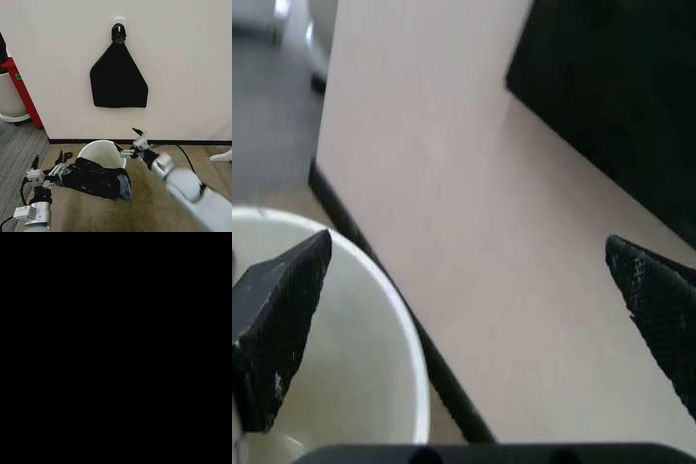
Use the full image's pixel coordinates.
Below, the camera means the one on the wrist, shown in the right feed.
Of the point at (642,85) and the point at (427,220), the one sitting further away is the point at (427,220).
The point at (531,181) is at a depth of 41 centimetres.
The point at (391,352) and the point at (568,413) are 26 centimetres apart.
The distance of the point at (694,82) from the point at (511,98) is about 19 centimetres.
